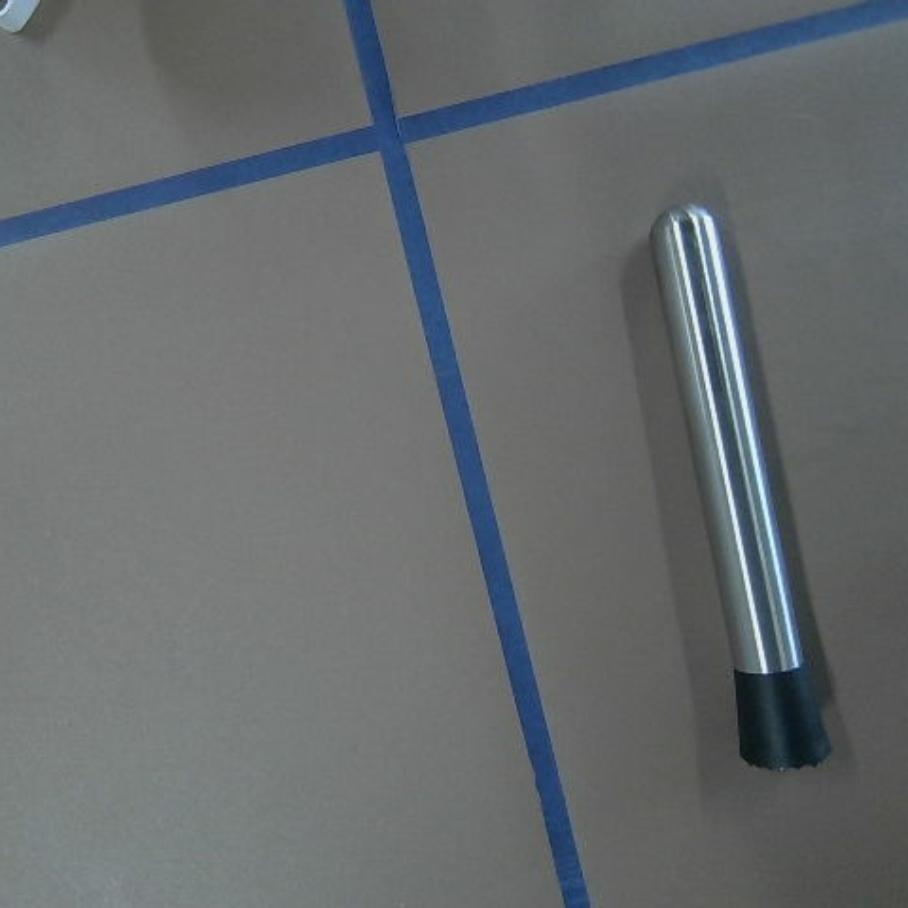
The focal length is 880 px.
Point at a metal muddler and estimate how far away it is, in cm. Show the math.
Pixel: (782, 736)
Endpoints: (669, 213), (789, 766)
Apparent span = √((789 − 669)² + (766 − 213)²) = 566 px
Real span ≈ 20.9 cm
Distance = focal length × real span / apparent span = 880 × 20.9 / 566 = 32.5 cm
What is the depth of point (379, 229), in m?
0.337
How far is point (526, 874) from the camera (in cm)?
34.9
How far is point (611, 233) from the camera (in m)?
0.337
